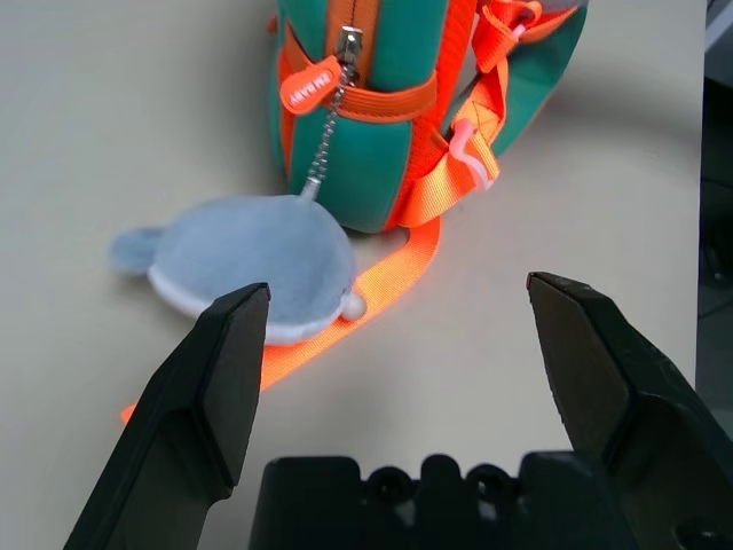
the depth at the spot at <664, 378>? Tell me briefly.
It's about 3.1 in away.
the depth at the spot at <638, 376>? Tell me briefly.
It's about 3.1 in away.
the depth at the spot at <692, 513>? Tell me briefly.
It's about 2.7 in away.
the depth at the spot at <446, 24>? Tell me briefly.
It's about 6.7 in away.
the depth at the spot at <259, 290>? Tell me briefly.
It's about 4.5 in away.
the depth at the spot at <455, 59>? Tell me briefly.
It's about 7.3 in away.
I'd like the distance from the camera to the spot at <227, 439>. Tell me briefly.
Approximately 3.4 in.
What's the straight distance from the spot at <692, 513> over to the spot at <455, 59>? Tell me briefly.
It comes to 6.8 in.
